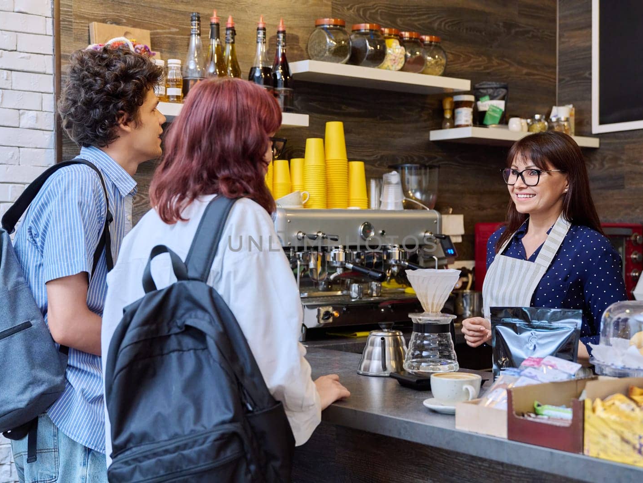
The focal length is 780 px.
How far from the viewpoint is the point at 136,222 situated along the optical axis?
10.1ft

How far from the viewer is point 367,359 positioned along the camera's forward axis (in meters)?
2.07

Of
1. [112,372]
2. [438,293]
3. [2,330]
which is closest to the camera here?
[112,372]

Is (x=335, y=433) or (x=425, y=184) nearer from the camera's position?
(x=335, y=433)

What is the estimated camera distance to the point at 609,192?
4.29 m

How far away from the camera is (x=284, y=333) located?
136 cm

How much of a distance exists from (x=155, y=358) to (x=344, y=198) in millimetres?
2027

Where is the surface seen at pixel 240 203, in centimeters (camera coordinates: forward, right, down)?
(139, -14, -7)

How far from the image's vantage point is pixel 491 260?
267cm

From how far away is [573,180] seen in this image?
2.37 m

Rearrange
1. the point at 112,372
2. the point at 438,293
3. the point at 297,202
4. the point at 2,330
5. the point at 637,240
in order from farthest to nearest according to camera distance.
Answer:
the point at 637,240, the point at 297,202, the point at 438,293, the point at 2,330, the point at 112,372

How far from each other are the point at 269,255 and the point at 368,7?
102 inches

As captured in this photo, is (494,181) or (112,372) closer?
(112,372)

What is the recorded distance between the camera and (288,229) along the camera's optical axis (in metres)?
2.95

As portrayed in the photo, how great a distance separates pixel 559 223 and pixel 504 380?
0.95 m

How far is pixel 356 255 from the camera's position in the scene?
312cm

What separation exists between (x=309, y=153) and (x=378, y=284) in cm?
61

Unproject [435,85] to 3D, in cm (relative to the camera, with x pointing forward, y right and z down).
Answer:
(353, 51, -70)

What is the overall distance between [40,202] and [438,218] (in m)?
2.06

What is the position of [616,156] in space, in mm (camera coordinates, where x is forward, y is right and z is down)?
(4227, 1598, -460)

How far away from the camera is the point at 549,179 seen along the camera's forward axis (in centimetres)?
236

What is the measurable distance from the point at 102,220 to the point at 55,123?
126 centimetres
